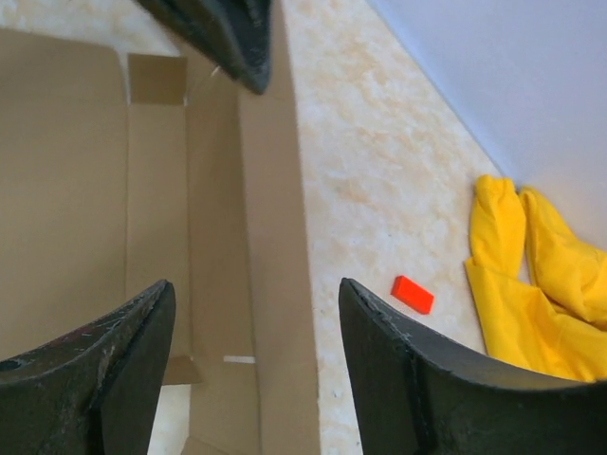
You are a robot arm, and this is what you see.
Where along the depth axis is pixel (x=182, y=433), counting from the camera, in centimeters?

around 34.6 centimeters

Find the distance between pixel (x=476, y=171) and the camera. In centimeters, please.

around 62.2 centimeters

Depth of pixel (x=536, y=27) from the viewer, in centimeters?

around 53.3 centimeters

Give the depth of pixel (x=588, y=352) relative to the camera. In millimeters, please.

around 522 millimeters

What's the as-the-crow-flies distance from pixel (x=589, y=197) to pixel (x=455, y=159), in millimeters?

around 197 millimeters

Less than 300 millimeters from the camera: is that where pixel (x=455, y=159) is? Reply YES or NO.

NO

